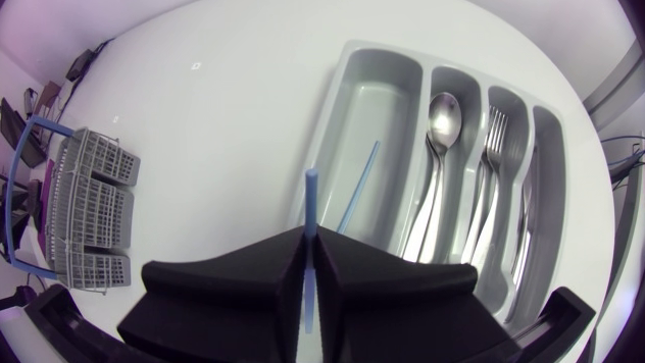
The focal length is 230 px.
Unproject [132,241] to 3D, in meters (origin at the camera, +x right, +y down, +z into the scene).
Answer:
(-0.286, 0.096, 0.256)

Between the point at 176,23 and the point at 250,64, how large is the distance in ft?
1.147

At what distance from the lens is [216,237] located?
240mm

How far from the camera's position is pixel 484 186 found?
0.207 m

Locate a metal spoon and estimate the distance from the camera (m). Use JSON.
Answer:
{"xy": [442, 110], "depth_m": 0.212}

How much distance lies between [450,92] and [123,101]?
0.593 meters

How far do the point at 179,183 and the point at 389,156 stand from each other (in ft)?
0.858

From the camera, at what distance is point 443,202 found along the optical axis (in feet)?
0.693

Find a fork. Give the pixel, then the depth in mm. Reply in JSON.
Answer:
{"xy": [496, 110], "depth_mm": 203}

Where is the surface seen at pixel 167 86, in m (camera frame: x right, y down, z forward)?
(-0.275, -0.168, 0.321)

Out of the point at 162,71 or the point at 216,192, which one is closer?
the point at 216,192

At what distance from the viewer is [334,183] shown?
0.766 ft

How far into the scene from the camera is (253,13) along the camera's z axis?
1.105ft

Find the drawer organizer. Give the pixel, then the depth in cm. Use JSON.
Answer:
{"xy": [379, 90], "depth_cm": 25.3}

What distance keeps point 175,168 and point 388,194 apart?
10.72 inches

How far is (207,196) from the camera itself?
0.254 m

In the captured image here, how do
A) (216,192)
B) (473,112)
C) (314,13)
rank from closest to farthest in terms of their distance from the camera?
(473,112) → (216,192) → (314,13)

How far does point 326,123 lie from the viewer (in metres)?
0.193

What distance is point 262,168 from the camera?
252 mm

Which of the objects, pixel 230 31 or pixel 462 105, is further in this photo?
pixel 230 31

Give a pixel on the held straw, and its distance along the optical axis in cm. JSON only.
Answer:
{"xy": [311, 202], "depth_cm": 9.1}
